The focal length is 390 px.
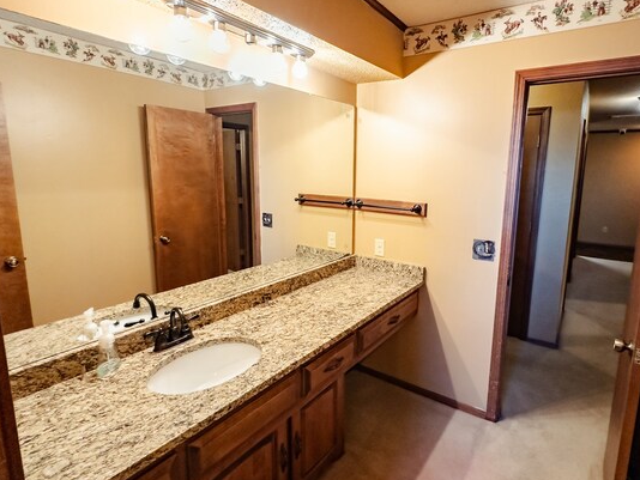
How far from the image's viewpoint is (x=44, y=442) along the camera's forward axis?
3.19ft

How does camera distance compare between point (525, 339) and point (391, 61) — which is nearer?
point (391, 61)

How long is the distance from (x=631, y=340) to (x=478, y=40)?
5.41ft

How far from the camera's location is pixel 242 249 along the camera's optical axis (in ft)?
6.74

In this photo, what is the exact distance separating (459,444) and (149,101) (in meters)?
2.33

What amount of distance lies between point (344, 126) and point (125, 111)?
1.45 meters

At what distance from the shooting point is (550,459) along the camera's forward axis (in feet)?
6.68

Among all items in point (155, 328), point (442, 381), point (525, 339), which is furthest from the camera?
point (525, 339)

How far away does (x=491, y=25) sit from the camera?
2.10 meters

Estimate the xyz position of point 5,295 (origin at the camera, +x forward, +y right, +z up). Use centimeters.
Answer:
(116, -95, -17)

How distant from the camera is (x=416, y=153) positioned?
2.40 metres

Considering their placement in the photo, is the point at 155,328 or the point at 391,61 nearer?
the point at 155,328

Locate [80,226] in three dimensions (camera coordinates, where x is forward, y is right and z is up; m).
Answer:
(1.32, -0.82, 0.04)

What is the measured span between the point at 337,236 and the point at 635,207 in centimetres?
698

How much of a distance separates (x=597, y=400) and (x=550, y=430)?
1.89ft

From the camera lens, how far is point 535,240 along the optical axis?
326 cm

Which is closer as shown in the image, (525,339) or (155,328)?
(155,328)

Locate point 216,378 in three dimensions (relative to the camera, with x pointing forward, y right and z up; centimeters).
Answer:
(155, -42, -57)

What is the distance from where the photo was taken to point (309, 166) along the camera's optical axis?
8.10 feet

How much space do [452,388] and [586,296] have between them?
11.0 ft

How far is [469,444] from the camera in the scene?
7.06ft

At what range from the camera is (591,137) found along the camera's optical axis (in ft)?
23.5

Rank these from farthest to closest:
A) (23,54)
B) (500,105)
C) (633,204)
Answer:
(633,204) → (500,105) → (23,54)
